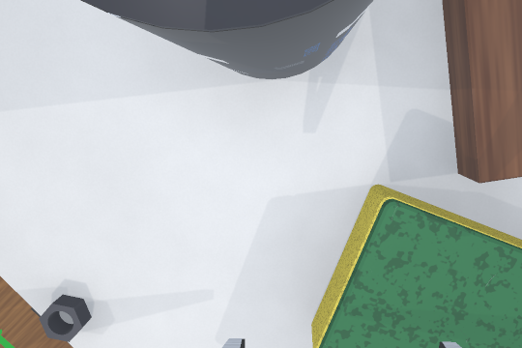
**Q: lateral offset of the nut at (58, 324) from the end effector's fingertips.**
11.6 centimeters to the left

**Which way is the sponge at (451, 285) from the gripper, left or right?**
right

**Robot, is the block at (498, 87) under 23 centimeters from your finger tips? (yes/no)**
yes

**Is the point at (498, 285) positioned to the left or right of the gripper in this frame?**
right

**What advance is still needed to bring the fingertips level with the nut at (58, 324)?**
5.7 centimeters

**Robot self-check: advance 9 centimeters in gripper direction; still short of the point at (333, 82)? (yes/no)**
no

